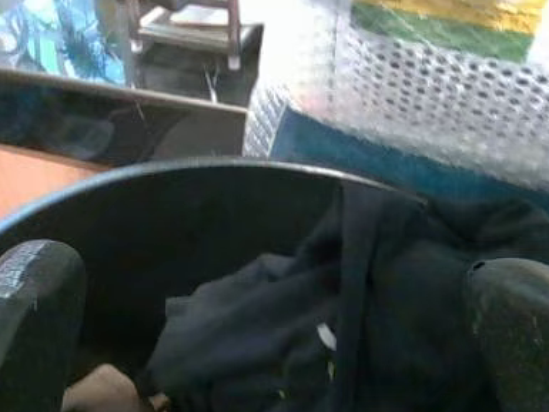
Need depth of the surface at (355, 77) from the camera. 31.2 centimeters
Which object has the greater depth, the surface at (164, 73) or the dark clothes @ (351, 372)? the surface at (164, 73)
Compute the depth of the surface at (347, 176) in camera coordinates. 34.2 centimeters
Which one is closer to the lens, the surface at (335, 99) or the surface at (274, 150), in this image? the surface at (335, 99)
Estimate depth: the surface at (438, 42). 27.9 centimeters
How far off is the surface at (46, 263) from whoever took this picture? 8.5 centimeters
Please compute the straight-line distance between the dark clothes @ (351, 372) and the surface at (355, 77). 15.2 centimeters
